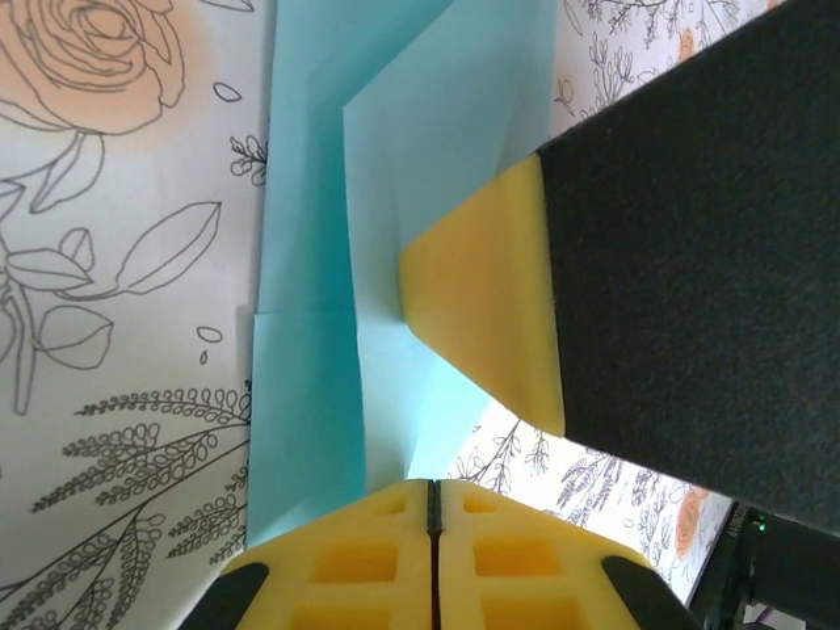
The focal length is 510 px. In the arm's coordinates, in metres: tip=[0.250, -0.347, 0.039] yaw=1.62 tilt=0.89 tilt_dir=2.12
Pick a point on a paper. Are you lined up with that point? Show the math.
Paper: pixel (456, 110)
Going straight down, the gripper lands at: (358, 473)
Offset right in the image ≈ 0.032 m
Offset up in the image ≈ 0.082 m
Image right, in the arm's axes = (cos(yaw), sin(yaw)) = (cos(1.62), sin(1.62)) = (-0.049, 0.999)
Image up, in the arm's axes = (-sin(yaw), cos(yaw)) = (-0.999, -0.049)
Move = offset right × image right + offset up × image up = 0.032 × (-0.049, 0.999) + 0.082 × (-0.999, -0.049) = (-0.083, 0.028) m
Goal = tip + move = (0.250, -0.347) + (-0.083, 0.028) = (0.167, -0.319) m
Length of the move = √((-0.083)² + 0.028²) = 0.088 m
Lined up (within 0.02 m)? 0.088 ≥ 0.02, so no
